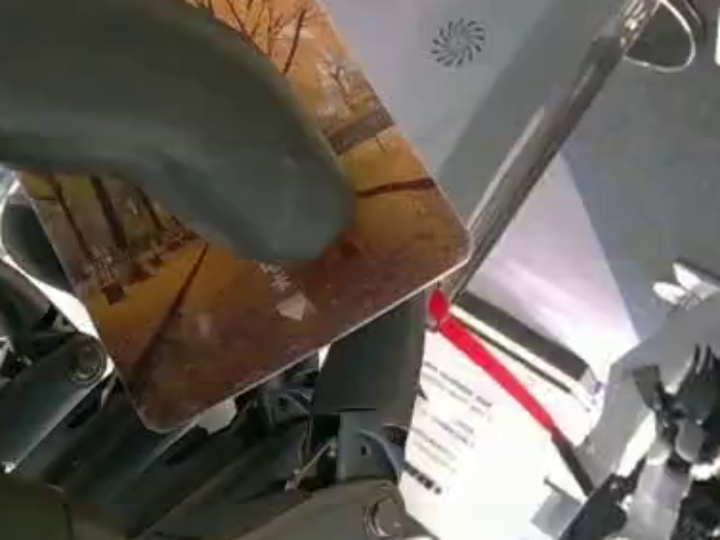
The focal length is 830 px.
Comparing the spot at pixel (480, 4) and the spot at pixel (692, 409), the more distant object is the spot at pixel (692, 409).
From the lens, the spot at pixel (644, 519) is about 1.72 m away.
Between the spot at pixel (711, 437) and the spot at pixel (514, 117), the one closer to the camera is the spot at pixel (514, 117).
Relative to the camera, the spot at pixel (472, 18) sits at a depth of 1.42 m.
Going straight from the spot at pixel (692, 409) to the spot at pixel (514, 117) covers 0.81 m.
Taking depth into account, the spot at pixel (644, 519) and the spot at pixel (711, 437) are 0.26 m apart.
